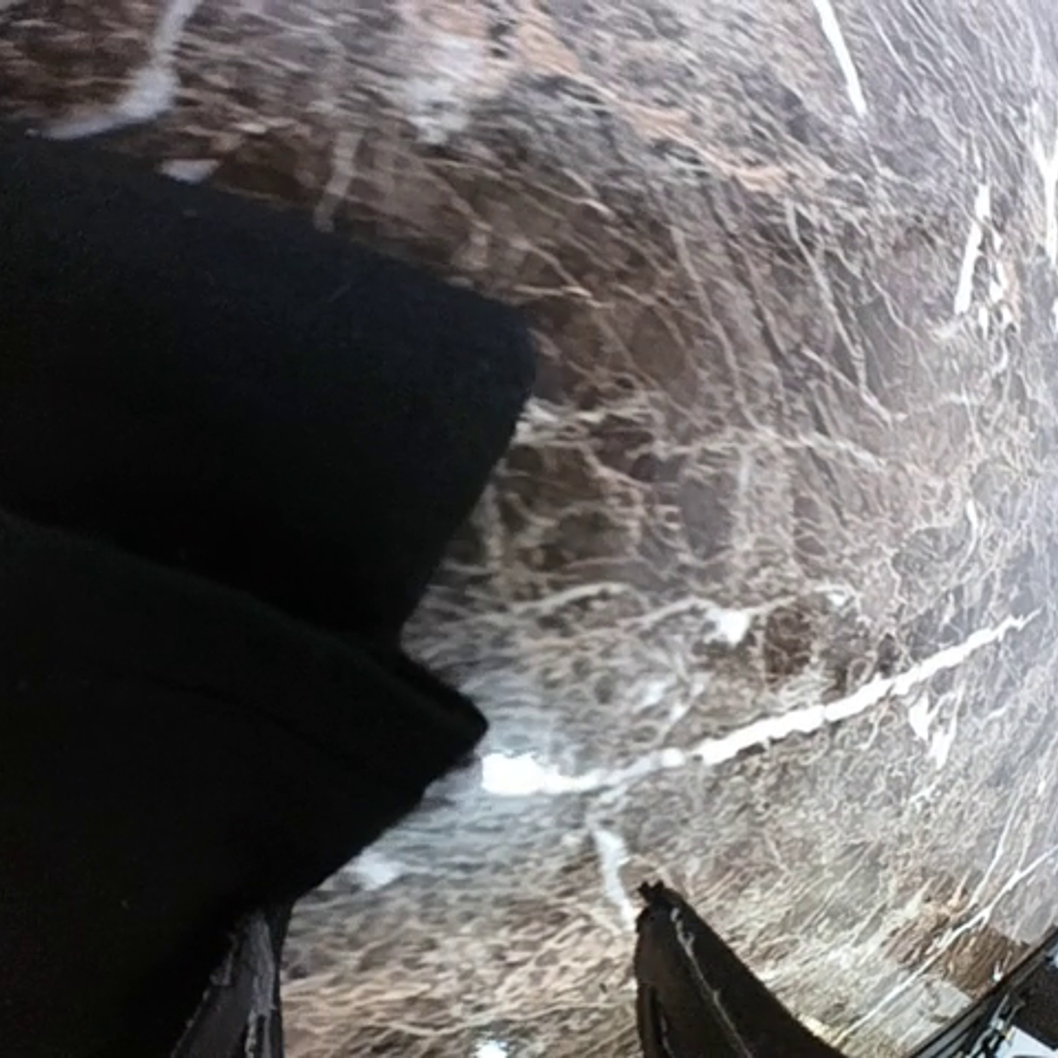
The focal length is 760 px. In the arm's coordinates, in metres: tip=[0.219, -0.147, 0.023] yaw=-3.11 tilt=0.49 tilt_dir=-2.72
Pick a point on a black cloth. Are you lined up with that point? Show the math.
Black cloth: at (87, 699)
Going straight down, the gripper lands at: (412, 875)
Error right in the image: about -0.040 m
Error up in the image: about 0.038 m
Image right, in the arm's axes = (cos(yaw), sin(yaw)) = (cos(-3.11), sin(-3.11)) = (-1.000, -0.032)
Image up, in the arm's axes = (-sin(yaw), cos(yaw)) = (0.032, -1.000)
Move = error right * image right + error up * image up = -0.040 * (-1.000, -0.032) + 0.038 * (0.032, -1.000) = (0.041, -0.037) m
Goal = tip + move = (0.219, -0.147) + (0.041, -0.037) = (0.260, -0.184) m
Length of the move = sqrt(0.041^2 + (-0.037)^2) = 0.055 m
Lined up (within 0.02 m)? 0.055 >= 0.02, so no
